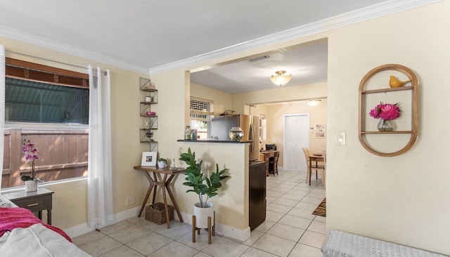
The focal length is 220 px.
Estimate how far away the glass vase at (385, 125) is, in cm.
192.0
